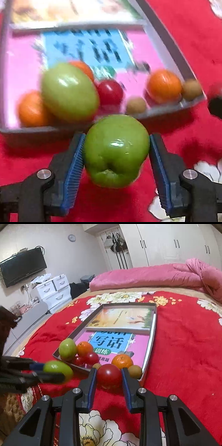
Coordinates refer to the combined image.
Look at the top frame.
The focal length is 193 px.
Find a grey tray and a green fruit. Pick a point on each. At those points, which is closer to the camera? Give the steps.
Grey tray: pixel (1, 48), depth ~ 18.0 cm
Green fruit: pixel (116, 148), depth ~ 10.0 cm
Depths: 10.0 < 18.0
Closer to the camera: green fruit
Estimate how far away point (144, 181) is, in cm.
17.8
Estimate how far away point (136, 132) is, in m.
0.11
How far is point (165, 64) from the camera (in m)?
0.28
